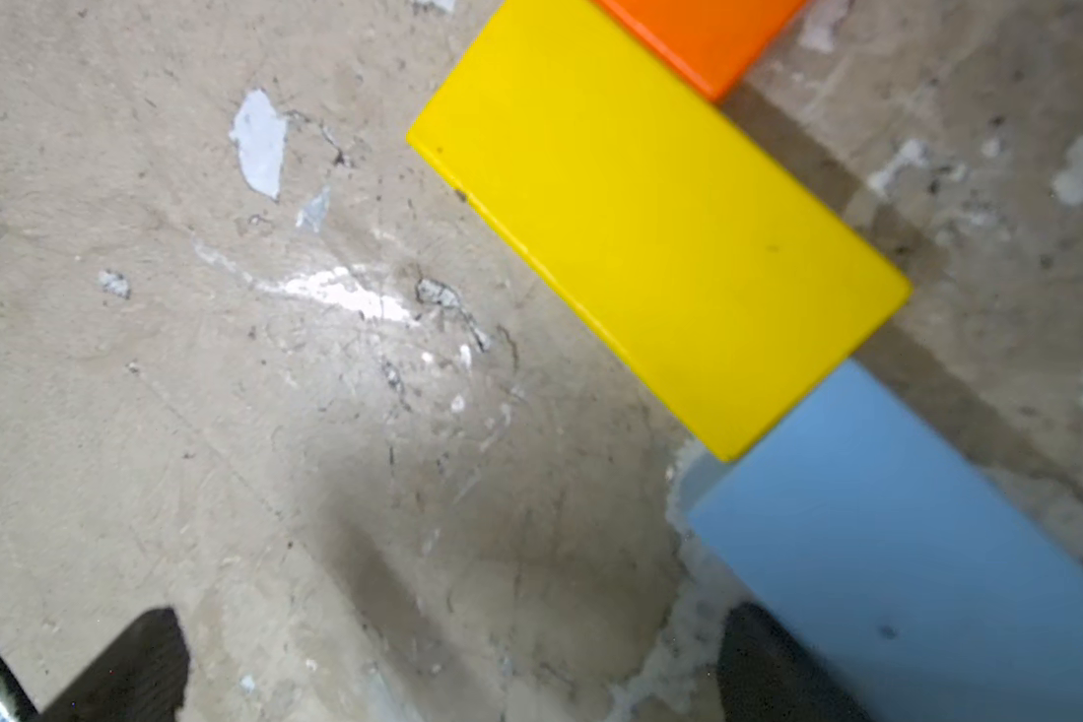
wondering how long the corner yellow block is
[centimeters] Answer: Approx. 6.0 centimeters
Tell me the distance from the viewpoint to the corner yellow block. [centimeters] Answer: Approx. 8.3 centimeters
